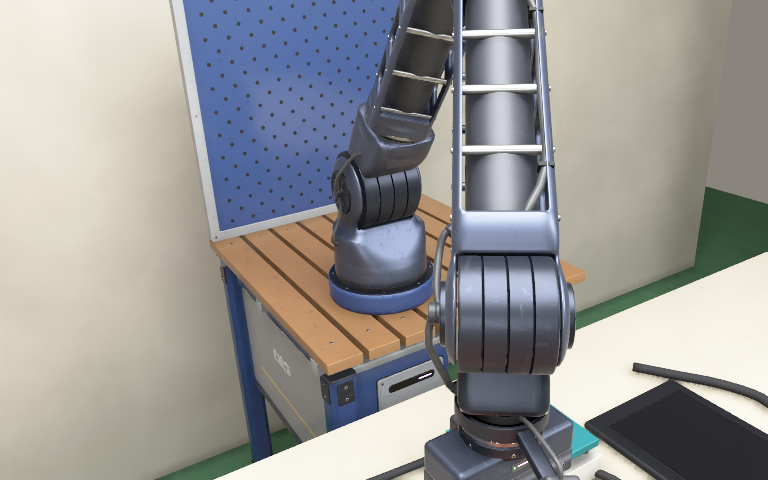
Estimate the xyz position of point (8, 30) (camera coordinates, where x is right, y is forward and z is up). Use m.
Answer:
(-0.824, 1.473, 0.459)

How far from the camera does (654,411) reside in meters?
1.023

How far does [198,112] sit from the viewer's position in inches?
55.76

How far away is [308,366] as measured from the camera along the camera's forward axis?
1.233 meters

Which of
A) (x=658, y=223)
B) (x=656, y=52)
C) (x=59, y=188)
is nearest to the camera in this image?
(x=59, y=188)

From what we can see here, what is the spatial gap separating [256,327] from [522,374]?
43.05 inches

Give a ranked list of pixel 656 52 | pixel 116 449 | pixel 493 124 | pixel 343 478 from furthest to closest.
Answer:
pixel 656 52 → pixel 116 449 → pixel 343 478 → pixel 493 124

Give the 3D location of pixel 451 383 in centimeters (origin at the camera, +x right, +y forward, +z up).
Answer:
(5.0, 49.3, -10.5)

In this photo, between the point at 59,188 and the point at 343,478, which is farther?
the point at 59,188

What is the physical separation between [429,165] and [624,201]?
1.005 metres

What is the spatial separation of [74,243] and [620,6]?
194.4cm

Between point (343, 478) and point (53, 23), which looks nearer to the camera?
point (343, 478)

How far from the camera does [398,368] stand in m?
1.176

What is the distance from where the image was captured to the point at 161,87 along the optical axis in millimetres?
1675

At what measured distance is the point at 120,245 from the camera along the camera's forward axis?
1.748 metres

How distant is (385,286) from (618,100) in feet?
5.640

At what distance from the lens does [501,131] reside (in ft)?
1.669

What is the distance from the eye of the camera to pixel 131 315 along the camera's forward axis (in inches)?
71.81

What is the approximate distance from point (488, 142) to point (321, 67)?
1.092 metres

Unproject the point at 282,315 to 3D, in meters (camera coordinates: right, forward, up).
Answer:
(-0.182, 1.203, -0.135)

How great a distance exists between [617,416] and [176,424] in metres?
1.412

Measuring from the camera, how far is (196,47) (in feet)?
4.511

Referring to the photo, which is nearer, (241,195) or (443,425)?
(443,425)
